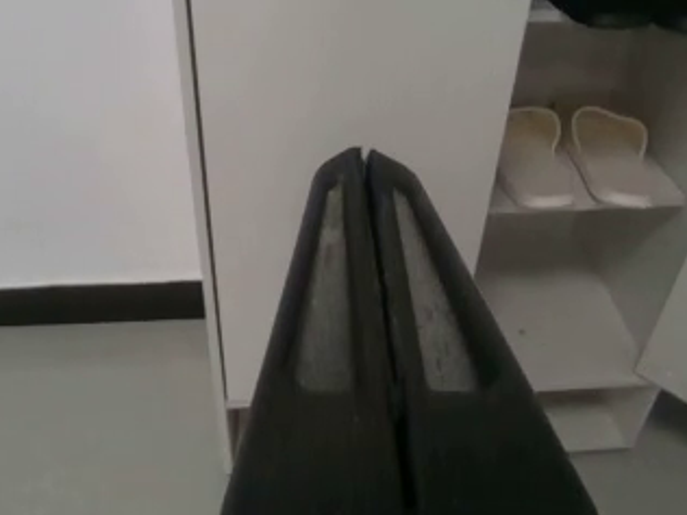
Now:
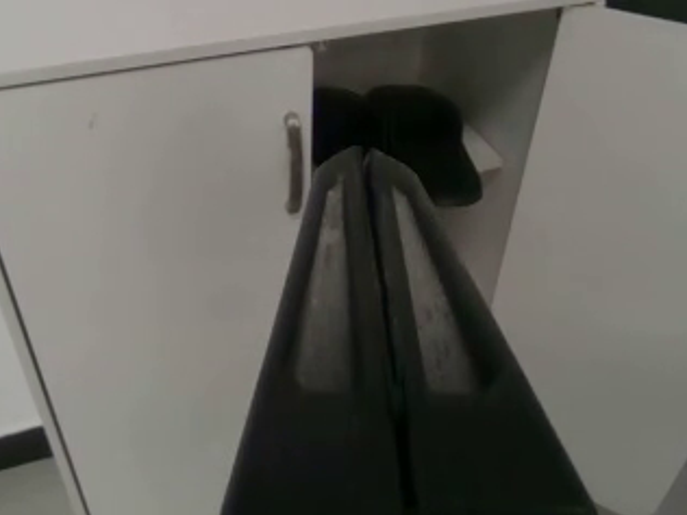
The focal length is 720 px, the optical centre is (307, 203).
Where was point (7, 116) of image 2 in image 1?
out of view
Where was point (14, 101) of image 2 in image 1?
out of view
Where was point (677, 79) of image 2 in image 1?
out of view
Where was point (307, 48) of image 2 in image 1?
out of view
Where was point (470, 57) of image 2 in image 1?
out of view
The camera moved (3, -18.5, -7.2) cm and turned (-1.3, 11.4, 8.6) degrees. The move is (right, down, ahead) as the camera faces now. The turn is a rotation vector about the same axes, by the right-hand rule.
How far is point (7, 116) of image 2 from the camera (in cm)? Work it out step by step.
Same point in image 1: out of view, so can't triangulate
Depth by eye ≈ 43.0 cm
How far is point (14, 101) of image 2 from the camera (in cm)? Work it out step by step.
Same point in image 1: out of view, so can't triangulate
Depth by eye ≈ 42.7 cm
